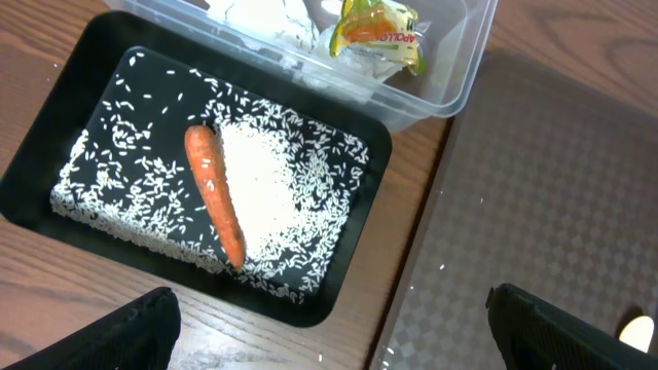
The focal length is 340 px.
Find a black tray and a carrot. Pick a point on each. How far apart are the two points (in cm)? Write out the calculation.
Black tray: pixel (117, 31), depth ≈ 28.7 cm
Carrot: pixel (204, 155), depth ≈ 28.2 cm
Offset across the image ≈ 13.4 cm
Depth offset = 28.7 − 28.2 = 0.5 cm
Straight-line distance = √(offset across the image² + depth offset²) = √(13.4² + 0.5²) = 13.4 cm
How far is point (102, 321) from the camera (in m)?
0.071
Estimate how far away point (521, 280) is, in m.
0.338
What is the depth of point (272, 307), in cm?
29.1
